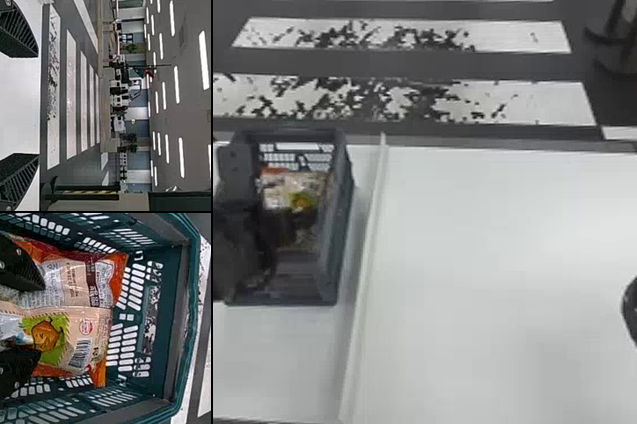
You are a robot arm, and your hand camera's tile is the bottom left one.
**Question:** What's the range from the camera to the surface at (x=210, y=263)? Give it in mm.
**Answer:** 2324

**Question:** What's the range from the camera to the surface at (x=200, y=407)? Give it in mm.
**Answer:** 2564

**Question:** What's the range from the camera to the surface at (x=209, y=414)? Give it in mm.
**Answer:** 2795

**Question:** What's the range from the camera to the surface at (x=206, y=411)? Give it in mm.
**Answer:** 2698

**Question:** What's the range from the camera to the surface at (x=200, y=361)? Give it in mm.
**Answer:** 2408

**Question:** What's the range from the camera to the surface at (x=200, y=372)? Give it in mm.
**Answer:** 2426

